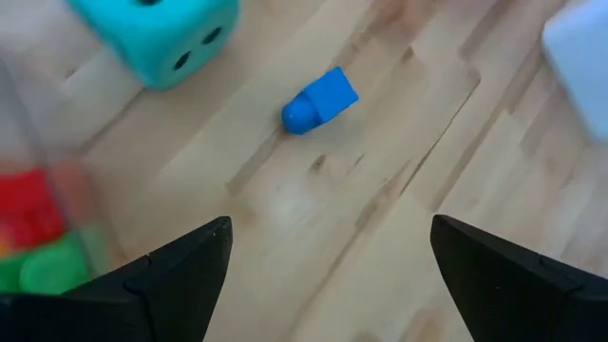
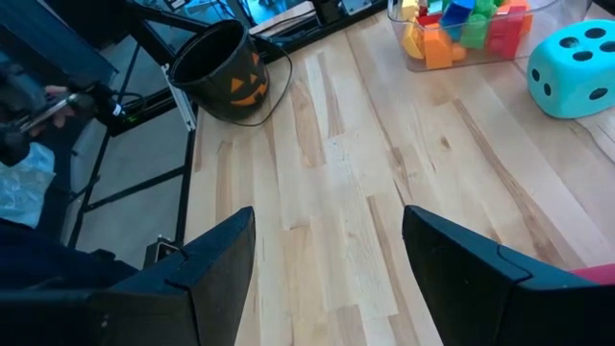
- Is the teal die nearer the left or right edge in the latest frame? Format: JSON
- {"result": "right"}
